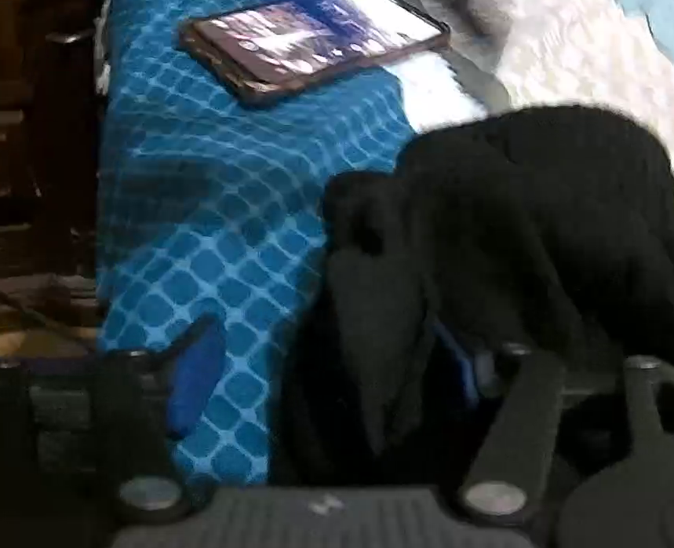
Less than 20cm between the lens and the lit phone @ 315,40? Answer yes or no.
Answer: No
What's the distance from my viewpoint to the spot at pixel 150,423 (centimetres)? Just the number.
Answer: 7
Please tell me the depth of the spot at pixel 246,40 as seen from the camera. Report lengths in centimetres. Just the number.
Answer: 26
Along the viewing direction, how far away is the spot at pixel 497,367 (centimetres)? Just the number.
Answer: 9
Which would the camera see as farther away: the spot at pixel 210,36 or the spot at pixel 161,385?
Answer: spot at pixel 210,36
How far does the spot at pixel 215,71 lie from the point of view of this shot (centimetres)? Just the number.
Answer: 25
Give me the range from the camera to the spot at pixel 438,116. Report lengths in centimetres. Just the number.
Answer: 26
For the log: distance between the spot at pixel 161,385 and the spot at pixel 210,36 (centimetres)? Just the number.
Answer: 22
